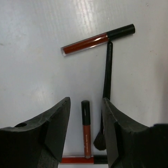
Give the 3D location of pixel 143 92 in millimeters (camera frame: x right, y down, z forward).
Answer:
(95, 14, 212)

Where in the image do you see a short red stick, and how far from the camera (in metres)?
[86,133], 0.223 metres

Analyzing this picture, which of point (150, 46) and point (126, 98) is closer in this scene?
point (150, 46)

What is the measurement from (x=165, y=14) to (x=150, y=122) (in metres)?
0.168

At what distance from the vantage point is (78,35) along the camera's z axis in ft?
0.629

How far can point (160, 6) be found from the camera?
178 mm

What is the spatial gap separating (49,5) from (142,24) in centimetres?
12.8

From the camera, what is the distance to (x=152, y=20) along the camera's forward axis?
0.601 ft

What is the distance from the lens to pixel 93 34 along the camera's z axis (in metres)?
0.191

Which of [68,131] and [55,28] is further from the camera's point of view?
[68,131]

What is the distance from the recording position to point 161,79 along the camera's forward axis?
20.6cm

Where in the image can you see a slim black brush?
(107,73)

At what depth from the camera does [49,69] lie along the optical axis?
0.206 m

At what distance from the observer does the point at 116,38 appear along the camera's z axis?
0.606ft

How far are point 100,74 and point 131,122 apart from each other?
0.131m

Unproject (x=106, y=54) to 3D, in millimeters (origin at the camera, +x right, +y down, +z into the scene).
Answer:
(32, -43, 198)

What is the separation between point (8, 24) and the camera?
0.624 feet

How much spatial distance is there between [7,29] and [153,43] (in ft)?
0.675

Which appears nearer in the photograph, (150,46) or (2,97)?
(150,46)
